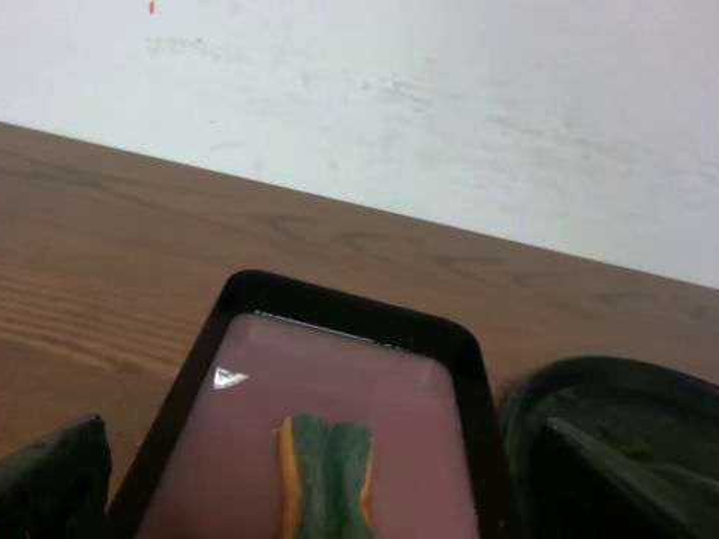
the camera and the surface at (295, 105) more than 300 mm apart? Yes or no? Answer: yes
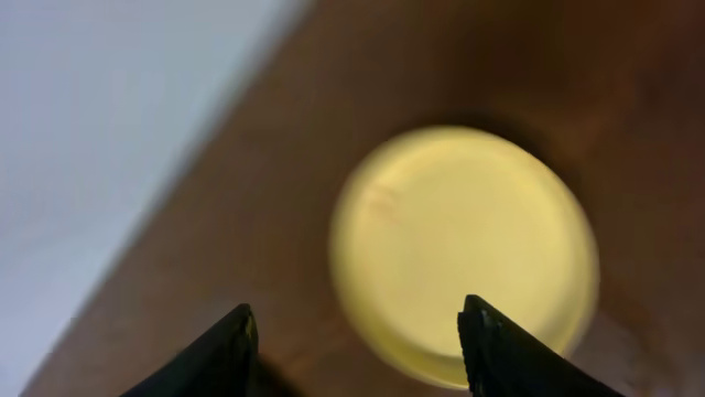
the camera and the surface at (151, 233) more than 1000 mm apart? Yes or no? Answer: no
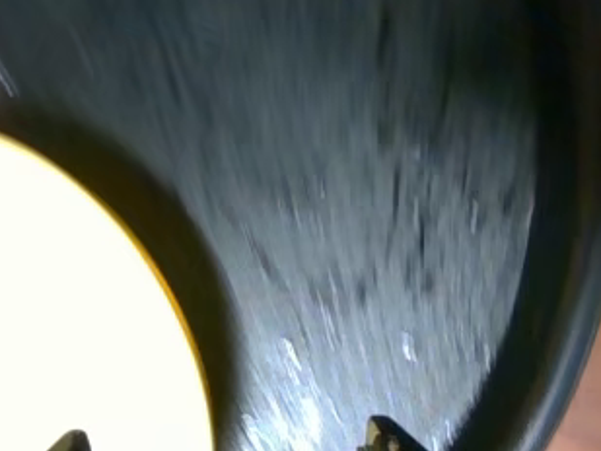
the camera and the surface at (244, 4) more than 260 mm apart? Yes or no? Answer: no
